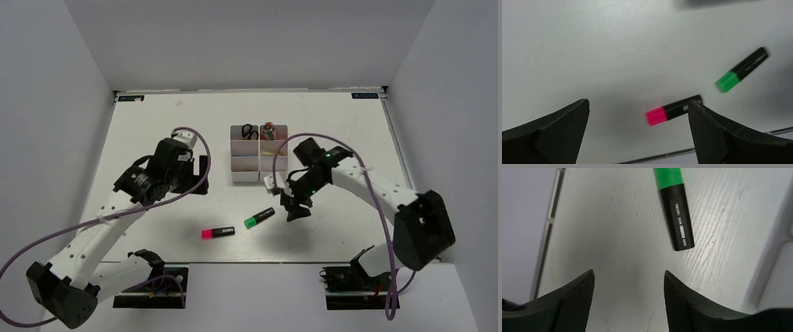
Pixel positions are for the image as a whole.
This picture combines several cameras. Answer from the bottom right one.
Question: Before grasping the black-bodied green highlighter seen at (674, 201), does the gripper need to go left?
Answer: no

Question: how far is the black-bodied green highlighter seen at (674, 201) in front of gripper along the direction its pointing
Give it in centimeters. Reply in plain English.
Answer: Projected onto the approach axis, the distance from the fingertips to the black-bodied green highlighter seen at (674, 201) comes to 9.6 centimeters.

